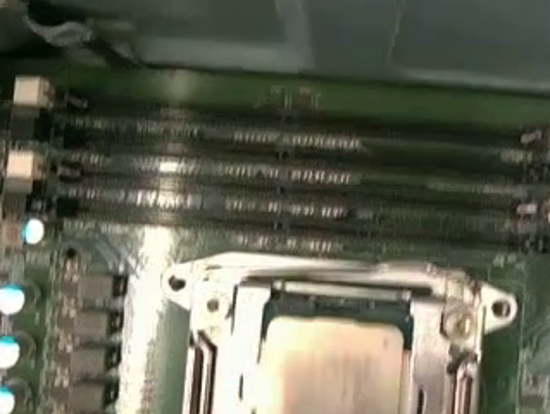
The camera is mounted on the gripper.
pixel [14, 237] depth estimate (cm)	20.5
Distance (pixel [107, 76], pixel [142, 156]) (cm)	2.6
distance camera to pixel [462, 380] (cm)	18.7
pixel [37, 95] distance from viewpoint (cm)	19.1
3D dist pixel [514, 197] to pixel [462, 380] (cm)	5.4
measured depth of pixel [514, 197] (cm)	19.1
